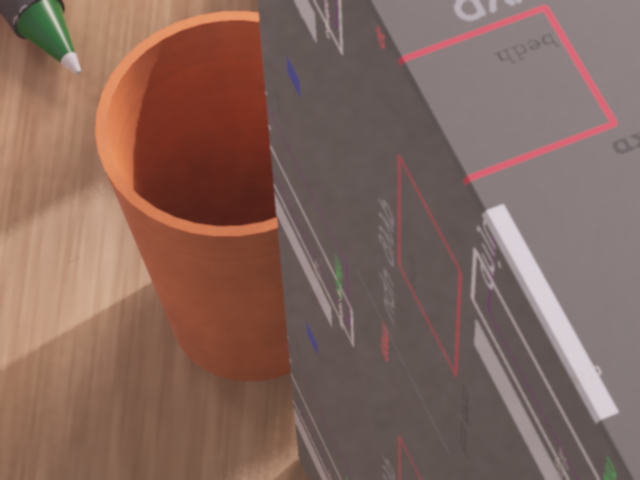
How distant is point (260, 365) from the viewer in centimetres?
66.3

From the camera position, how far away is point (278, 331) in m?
0.644

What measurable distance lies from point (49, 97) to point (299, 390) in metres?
0.170

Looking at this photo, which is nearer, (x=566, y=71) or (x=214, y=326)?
(x=566, y=71)

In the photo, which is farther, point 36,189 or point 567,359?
point 36,189

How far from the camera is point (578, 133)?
1.199ft

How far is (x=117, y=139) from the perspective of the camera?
0.613 m

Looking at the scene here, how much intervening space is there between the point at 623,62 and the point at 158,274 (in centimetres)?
27.3

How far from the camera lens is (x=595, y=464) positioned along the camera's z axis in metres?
0.348

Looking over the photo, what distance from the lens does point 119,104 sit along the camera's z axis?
2.006ft

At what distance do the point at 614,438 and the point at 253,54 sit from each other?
12.17 inches

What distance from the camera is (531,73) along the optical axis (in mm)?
372

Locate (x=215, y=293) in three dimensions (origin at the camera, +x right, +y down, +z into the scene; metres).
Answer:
(-0.029, 0.015, 0.616)

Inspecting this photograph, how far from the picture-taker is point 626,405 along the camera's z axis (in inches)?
13.37

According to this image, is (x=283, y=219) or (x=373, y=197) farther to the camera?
(x=283, y=219)

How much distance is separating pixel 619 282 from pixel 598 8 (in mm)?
54

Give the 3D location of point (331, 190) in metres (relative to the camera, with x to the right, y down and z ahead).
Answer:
(0.002, -0.010, 0.469)
